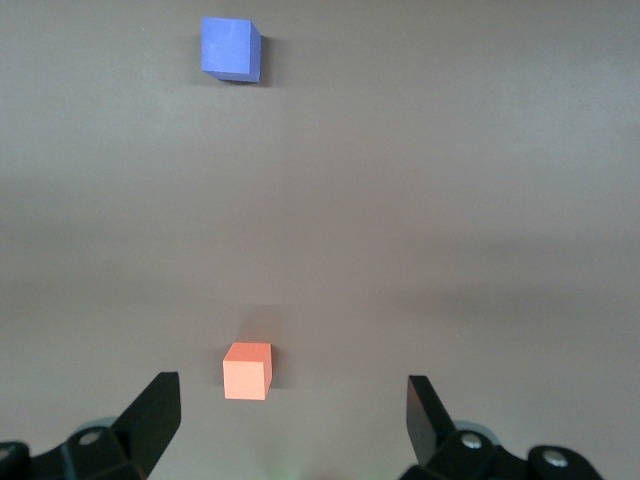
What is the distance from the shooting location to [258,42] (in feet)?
1.62

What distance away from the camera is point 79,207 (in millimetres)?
577

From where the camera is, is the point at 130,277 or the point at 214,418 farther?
the point at 214,418

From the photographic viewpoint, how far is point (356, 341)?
1.992 ft

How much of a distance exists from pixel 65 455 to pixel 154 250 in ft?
1.73

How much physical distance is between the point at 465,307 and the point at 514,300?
0.241 ft

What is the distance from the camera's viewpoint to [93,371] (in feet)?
2.10

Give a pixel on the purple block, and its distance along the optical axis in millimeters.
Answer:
(231,47), 459 millimeters

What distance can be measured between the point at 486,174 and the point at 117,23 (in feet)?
1.79

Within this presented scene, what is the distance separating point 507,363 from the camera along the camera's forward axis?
0.60m

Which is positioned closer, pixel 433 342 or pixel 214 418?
pixel 433 342

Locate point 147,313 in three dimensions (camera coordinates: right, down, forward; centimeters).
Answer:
(-27.8, 11.4, 61.2)

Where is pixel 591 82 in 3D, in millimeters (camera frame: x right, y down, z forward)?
(356, -211, 507)

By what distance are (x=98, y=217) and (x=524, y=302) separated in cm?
65.5

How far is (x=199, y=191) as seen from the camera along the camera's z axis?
564mm

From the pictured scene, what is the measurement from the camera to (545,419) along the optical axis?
623mm

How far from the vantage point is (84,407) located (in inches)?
25.87

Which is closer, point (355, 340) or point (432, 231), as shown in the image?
point (432, 231)

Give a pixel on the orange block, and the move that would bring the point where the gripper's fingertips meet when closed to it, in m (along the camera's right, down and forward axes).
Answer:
[247, 371], offset (-0.099, 0.130, 0.400)
